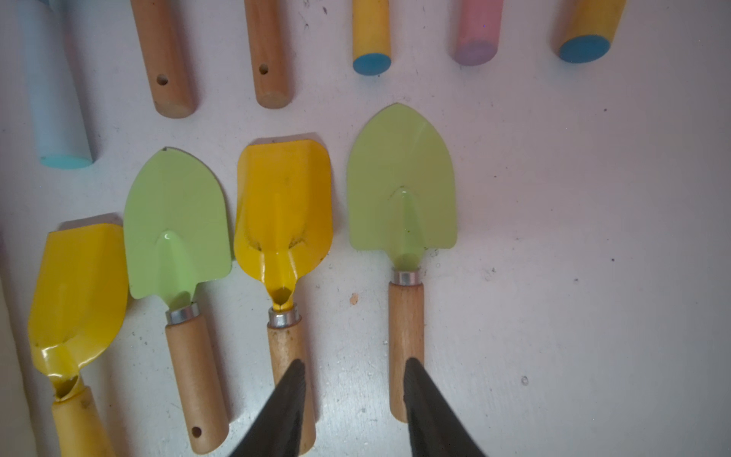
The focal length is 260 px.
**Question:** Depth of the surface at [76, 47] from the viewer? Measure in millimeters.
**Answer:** 192

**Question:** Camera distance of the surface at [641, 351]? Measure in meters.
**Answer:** 0.176

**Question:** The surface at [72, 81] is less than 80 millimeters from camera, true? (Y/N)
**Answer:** N

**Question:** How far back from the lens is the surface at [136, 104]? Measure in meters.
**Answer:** 0.190

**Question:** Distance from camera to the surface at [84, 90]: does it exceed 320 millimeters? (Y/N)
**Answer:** N

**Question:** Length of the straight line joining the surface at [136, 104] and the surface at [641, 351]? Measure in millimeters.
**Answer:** 396

